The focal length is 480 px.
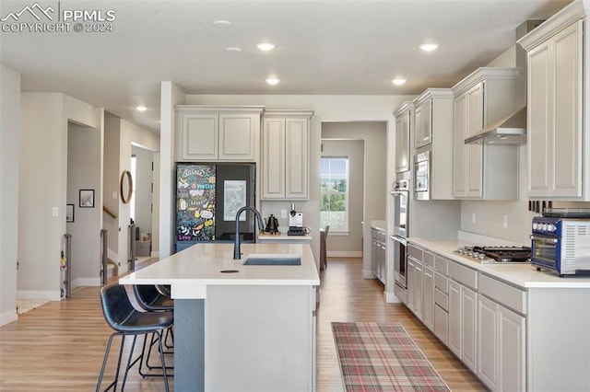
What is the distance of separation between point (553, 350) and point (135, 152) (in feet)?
33.9

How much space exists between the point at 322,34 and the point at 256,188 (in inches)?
90.8

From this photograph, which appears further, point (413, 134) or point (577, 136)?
point (413, 134)

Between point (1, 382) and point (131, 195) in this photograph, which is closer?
point (1, 382)

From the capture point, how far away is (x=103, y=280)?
7430mm

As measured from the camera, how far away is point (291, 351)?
2.67m

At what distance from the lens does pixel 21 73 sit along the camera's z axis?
522 cm

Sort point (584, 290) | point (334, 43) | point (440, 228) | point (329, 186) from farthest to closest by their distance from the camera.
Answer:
point (329, 186) → point (440, 228) → point (334, 43) → point (584, 290)

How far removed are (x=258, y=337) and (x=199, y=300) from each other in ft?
1.31

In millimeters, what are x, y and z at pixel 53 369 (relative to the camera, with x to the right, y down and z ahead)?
(-1861, 1341, 3689)

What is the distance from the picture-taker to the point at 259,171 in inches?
229

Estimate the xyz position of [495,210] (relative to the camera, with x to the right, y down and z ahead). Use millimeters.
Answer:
(1917, 137, 4570)

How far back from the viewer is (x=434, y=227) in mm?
5512

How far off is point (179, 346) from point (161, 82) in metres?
3.71

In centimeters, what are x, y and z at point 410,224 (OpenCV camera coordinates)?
(134, 33, 555)

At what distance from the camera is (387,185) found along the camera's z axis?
21.0 feet

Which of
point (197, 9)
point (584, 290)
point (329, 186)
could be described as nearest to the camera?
point (584, 290)

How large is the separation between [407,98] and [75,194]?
5.18 m

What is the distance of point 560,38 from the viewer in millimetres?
2891

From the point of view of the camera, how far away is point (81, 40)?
160 inches

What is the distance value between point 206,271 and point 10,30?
271 cm

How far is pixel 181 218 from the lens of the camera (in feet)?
18.3

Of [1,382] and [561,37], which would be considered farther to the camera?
[1,382]
